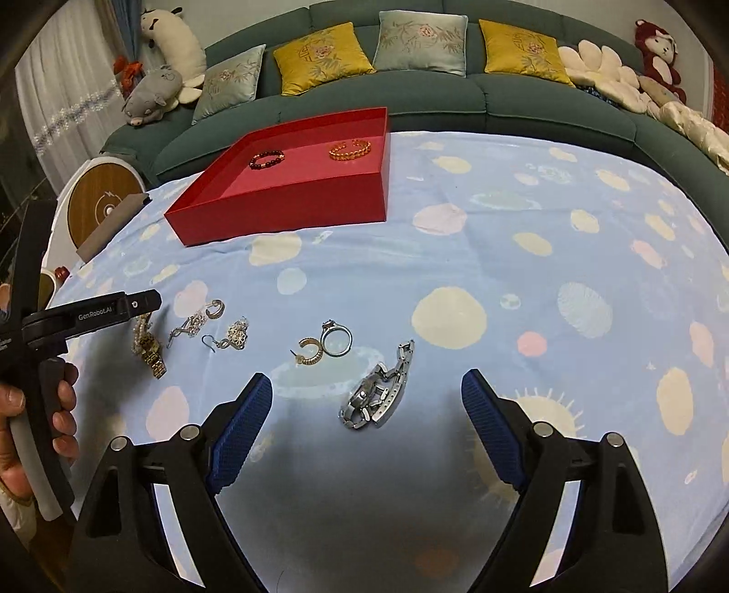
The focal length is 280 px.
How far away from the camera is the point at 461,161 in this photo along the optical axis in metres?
0.299

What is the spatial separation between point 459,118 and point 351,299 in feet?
2.775

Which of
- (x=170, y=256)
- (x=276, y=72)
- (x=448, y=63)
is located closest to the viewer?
(x=170, y=256)

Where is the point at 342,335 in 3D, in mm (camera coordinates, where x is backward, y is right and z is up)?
(-174, -14, -24)

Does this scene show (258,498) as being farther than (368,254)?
No

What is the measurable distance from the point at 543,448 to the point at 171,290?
0.305 m

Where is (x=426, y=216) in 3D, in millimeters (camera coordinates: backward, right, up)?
(-237, 54, 70)

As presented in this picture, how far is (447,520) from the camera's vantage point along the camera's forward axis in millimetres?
96

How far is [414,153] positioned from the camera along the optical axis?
0.325 meters

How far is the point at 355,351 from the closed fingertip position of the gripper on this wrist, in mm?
37

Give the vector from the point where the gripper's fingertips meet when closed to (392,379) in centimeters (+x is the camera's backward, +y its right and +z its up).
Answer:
(-1.8, 1.4, -0.9)

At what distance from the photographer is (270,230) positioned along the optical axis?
0.255m

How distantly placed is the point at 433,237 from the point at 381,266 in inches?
2.02

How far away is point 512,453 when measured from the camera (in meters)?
0.066

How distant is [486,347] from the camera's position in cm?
15.1

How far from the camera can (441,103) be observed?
2.328ft

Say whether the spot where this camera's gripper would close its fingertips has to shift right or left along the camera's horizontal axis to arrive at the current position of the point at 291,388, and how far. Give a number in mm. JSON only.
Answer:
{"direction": "left", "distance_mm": 44}

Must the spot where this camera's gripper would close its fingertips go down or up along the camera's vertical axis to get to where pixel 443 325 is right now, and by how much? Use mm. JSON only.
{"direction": "up", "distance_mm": 19}

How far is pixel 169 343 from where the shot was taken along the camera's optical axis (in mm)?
192

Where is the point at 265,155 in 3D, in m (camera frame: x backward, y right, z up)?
(-0.407, -0.165, 0.234)

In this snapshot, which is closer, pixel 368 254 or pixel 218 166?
pixel 368 254

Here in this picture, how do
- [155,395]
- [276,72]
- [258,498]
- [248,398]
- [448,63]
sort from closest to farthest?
[248,398], [258,498], [155,395], [448,63], [276,72]

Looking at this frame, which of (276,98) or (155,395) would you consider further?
(276,98)

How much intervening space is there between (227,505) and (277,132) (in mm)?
475

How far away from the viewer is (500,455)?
73 mm

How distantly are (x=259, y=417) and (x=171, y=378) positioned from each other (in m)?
0.128

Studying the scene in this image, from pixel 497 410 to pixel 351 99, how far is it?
3.182ft
